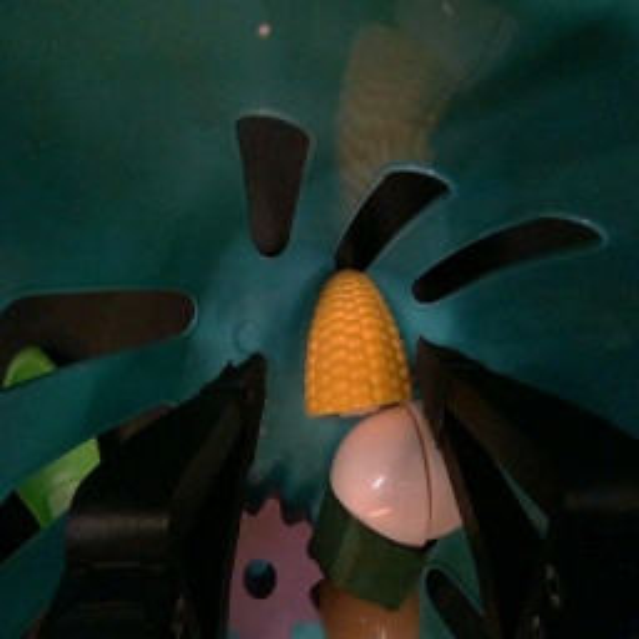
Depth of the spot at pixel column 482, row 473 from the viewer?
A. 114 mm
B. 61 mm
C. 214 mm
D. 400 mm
A. 114 mm
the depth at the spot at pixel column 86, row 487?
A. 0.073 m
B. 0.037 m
A. 0.073 m
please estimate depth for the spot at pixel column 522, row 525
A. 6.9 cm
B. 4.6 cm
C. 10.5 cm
C. 10.5 cm
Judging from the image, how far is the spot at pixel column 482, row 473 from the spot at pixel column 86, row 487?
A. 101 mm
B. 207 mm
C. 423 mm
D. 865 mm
A. 101 mm
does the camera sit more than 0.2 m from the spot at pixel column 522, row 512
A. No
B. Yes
A. No
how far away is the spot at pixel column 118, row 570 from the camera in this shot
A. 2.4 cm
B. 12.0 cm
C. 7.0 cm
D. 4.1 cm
C. 7.0 cm
